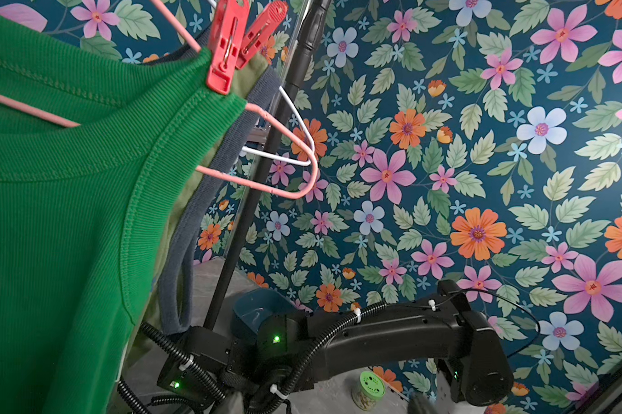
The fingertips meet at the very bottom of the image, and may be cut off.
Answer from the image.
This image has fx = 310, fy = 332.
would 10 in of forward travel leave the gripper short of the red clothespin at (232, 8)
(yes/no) No.
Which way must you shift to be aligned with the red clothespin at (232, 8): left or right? Left.
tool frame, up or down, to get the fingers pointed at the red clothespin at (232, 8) Up.
